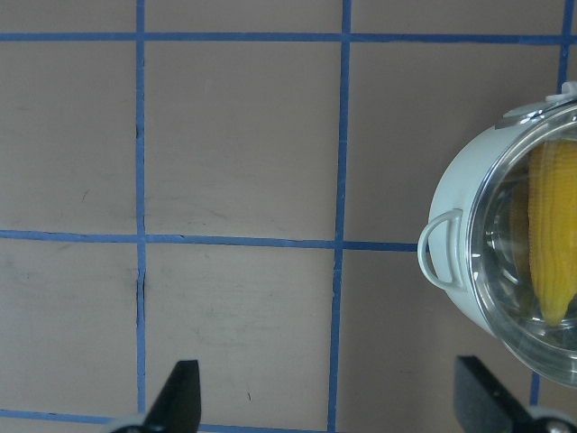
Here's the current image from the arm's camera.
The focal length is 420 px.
Along the gripper's own axes, the pot at 454,189 is offset from the fingertips by 143 mm to the right, 59 mm up and 243 mm forward.
